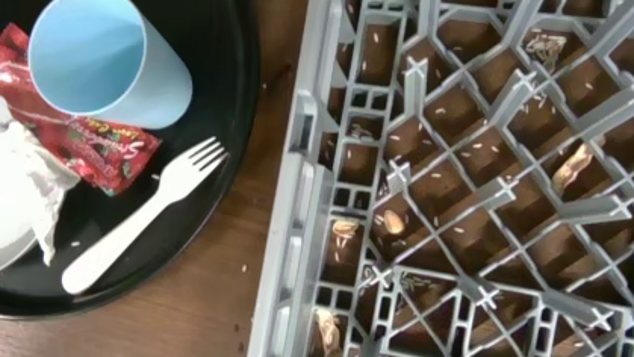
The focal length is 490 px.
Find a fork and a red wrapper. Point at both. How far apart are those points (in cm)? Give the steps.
Fork: pixel (194, 165), depth ≈ 35.3 cm
Red wrapper: pixel (106, 150), depth ≈ 35.7 cm
Difference in the image plane ≈ 6.6 cm
Depth difference = 35.7 − 35.3 = 0.4 cm
Distance = √(difference in the image plane² + depth difference²) = √(6.6² + 0.4²) = 6.6 cm
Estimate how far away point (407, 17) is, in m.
0.328
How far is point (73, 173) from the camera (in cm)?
34.9
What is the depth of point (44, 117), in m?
0.344
